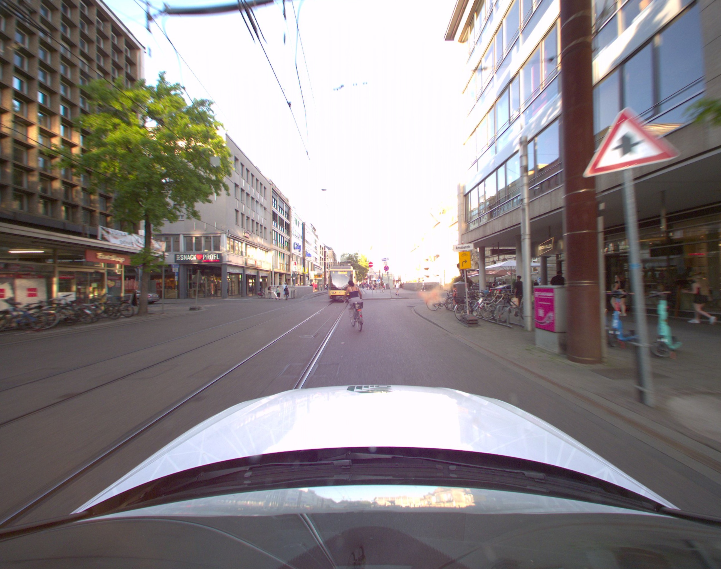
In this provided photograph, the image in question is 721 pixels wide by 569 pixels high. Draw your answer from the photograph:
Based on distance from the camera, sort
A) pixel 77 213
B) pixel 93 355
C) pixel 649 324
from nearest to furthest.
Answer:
pixel 93 355 < pixel 649 324 < pixel 77 213

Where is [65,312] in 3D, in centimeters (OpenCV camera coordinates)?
(-1149, 113, 1032)

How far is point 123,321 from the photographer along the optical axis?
1123 centimetres

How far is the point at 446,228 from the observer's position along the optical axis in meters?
73.4

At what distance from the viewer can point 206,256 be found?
3000cm

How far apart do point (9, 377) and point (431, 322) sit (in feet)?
35.7

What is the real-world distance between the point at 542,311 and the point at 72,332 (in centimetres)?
1400

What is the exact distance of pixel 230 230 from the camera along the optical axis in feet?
103

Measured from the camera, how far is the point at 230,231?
103 feet

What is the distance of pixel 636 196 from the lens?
7.85 metres

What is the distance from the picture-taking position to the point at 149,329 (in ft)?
31.4

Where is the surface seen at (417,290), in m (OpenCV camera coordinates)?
(8.89, 1.23, 46.43)

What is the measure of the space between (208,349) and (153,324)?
6.36 metres

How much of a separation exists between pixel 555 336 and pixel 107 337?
39.6 feet

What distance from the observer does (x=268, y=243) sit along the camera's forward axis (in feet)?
146

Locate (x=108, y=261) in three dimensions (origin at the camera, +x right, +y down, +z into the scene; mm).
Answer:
(-14336, -1214, 15054)

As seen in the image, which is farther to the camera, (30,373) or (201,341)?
(201,341)

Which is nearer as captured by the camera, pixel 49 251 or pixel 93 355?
pixel 93 355

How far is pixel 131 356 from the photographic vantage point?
239 inches

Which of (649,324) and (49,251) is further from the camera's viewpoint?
(49,251)

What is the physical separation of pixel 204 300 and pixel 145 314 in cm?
1745

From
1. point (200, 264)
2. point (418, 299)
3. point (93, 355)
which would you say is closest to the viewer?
point (93, 355)

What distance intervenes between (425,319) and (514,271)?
31.4 m
